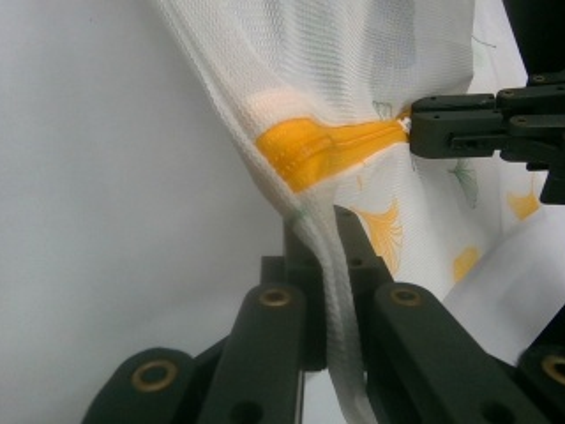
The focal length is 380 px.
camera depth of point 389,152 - 0.21 m
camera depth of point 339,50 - 0.19 m
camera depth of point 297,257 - 0.09 m
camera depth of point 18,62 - 0.13 m
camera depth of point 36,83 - 0.13 m
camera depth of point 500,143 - 0.19 m
